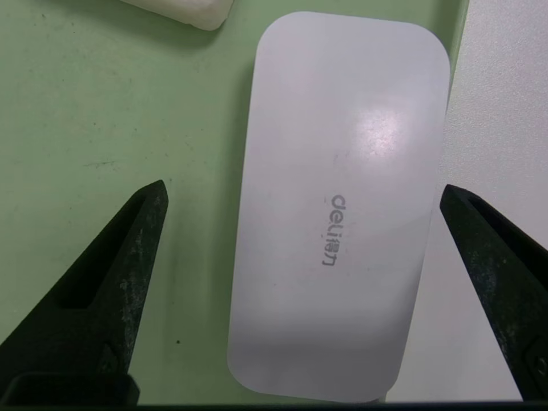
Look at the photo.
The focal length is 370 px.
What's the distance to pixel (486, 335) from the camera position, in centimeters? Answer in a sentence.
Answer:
The camera sees pixel (486, 335) at a depth of 15.3 centimeters.
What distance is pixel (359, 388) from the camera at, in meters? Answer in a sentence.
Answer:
The z-distance from the camera to pixel (359, 388) is 0.128 meters.
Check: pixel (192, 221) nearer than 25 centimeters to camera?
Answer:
yes
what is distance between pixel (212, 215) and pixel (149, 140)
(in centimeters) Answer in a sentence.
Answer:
In the real scene, pixel (212, 215) and pixel (149, 140) are separated by 3.8 centimeters, point to point.
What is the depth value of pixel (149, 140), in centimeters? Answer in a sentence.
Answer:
Pixel (149, 140) appears at a camera distance of 14.3 centimeters.
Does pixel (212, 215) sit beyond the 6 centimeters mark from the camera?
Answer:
yes
